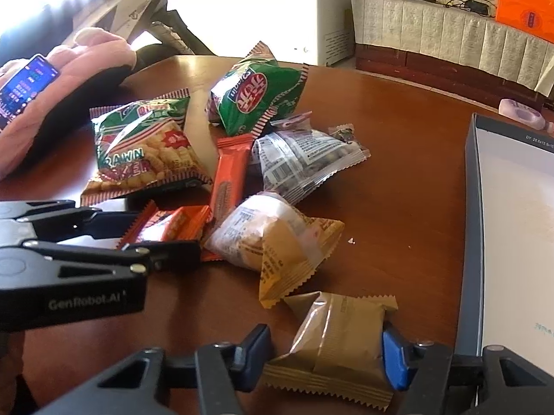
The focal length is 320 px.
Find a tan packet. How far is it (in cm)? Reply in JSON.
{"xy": [334, 356], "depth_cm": 11.1}
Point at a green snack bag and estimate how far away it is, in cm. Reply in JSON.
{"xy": [257, 83], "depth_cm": 25.3}
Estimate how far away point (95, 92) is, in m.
0.414
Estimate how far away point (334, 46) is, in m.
1.719
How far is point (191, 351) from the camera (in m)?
0.162
